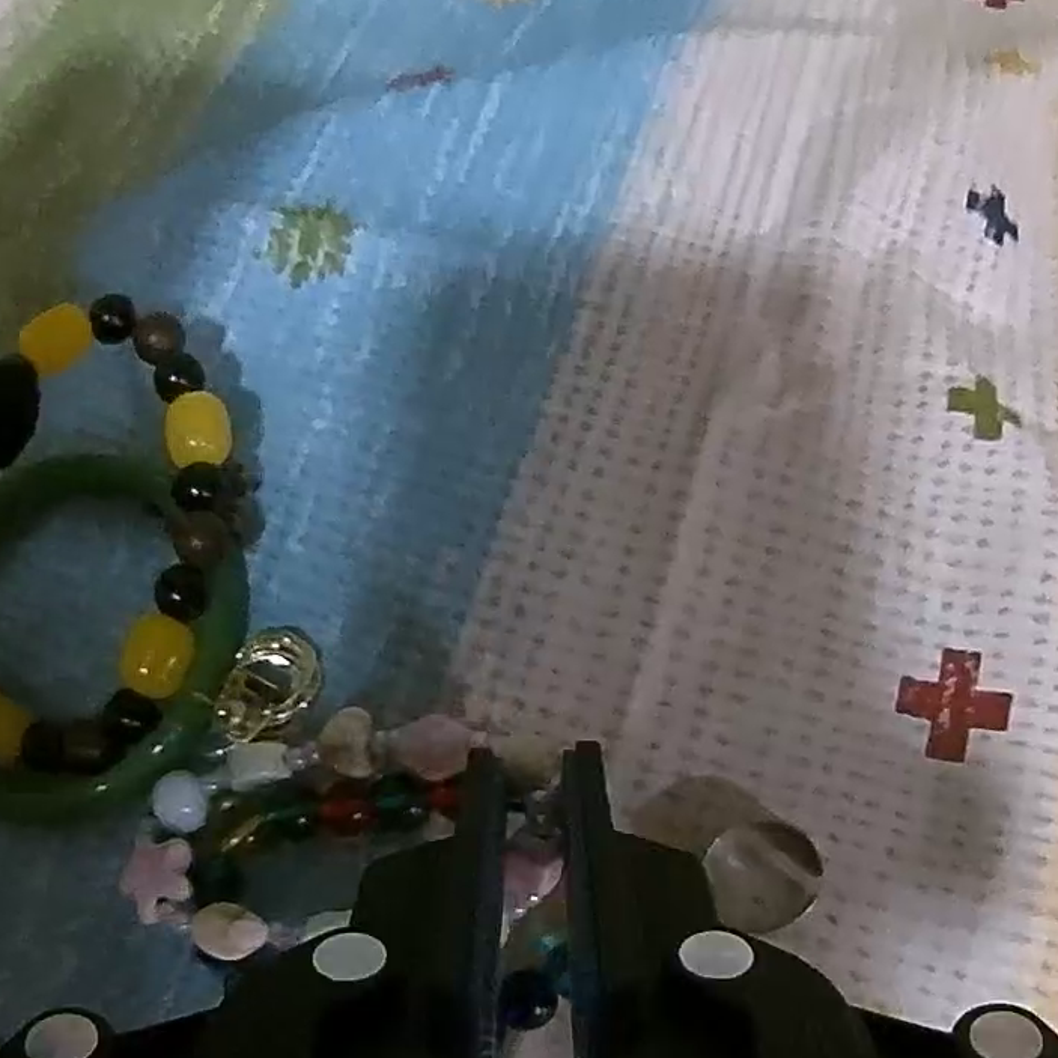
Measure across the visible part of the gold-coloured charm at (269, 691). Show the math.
Actual size ~ 2.2 cm
Opposite edges: (245, 744), (298, 629)
Size in pixels = sqrt((298 - 245)**2 + (744 - 629)**2) = 127 px
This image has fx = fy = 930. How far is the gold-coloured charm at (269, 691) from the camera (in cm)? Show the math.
Distance from the camera = focal length * actual size / size in pixels = 930 * 2.2 / 127 = 16.1 cm
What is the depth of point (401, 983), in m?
0.074
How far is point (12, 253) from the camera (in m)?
0.191
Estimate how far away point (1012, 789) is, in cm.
14.2
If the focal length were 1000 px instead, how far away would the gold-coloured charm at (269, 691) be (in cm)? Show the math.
Distance from the camera = focal length * actual size / size in pixels = 1000 * 2.2 / 127 = 17.3 cm
